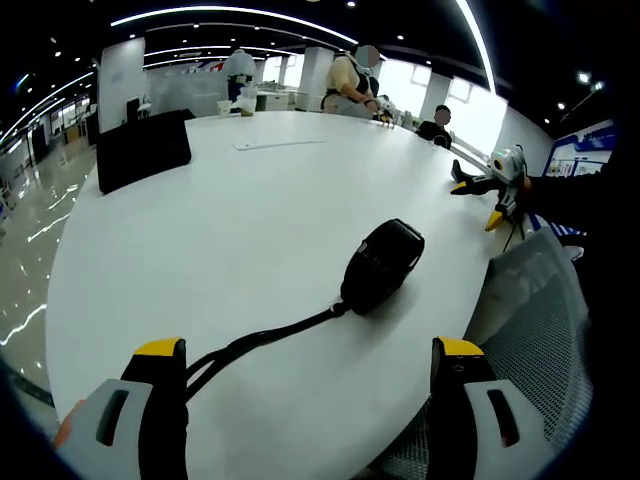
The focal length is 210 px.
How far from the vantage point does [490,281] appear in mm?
290

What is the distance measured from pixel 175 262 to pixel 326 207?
243mm

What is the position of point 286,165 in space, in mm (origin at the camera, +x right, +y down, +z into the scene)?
(-61, -168, 450)

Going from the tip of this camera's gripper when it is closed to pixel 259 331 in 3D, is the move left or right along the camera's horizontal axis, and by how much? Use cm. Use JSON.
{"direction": "left", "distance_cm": 5.3}

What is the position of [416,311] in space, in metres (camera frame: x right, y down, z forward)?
(0.125, 0.087, 0.224)

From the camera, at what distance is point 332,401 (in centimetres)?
14.1

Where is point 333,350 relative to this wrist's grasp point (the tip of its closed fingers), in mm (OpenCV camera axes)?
(15, 44, 62)

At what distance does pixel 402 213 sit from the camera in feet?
1.268

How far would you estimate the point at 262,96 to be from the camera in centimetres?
253.5

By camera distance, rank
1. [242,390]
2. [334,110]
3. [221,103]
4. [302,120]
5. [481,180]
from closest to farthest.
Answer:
[242,390], [481,180], [221,103], [302,120], [334,110]

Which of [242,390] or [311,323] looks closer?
[242,390]

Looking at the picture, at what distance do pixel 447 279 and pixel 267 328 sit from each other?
26.7cm

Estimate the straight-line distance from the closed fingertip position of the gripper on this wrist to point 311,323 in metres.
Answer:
0.077

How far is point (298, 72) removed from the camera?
465.9cm

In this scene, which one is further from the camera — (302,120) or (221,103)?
(302,120)

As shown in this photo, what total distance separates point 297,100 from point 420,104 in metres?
3.243

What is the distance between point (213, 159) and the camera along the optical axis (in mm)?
426

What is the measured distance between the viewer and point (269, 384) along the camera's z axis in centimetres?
14.3

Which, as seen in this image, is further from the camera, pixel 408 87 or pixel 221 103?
pixel 408 87

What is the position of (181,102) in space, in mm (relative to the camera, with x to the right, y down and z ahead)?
(-656, -683, 721)

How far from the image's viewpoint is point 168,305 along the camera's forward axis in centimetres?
17.1

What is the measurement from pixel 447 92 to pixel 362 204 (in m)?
5.239

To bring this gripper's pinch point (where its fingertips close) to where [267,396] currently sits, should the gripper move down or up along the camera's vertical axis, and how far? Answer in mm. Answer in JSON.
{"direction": "down", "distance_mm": 69}

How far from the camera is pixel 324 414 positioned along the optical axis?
0.431 ft

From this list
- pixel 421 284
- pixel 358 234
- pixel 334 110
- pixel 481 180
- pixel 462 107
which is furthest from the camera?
pixel 462 107

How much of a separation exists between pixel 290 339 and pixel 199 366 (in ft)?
0.287

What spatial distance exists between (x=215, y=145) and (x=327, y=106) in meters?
1.231
